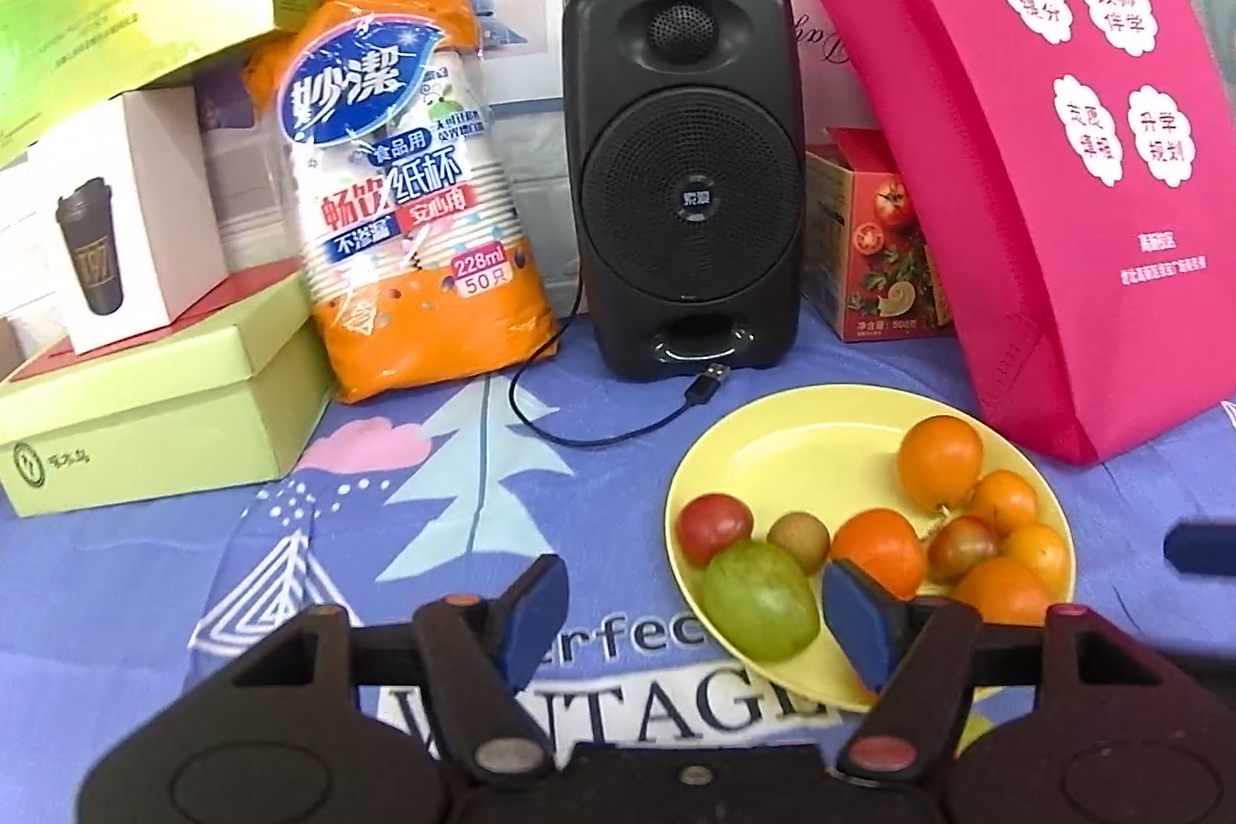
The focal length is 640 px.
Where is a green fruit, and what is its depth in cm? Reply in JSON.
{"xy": [757, 597], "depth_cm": 21.9}
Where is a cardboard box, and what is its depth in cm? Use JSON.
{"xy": [871, 277], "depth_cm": 37.8}
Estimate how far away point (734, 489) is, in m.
0.29
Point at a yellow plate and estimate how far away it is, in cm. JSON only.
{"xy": [819, 450], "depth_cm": 31.9}
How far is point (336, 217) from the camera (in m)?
0.31
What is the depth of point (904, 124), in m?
0.32
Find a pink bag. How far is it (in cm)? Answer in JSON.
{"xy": [1012, 15], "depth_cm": 28.6}
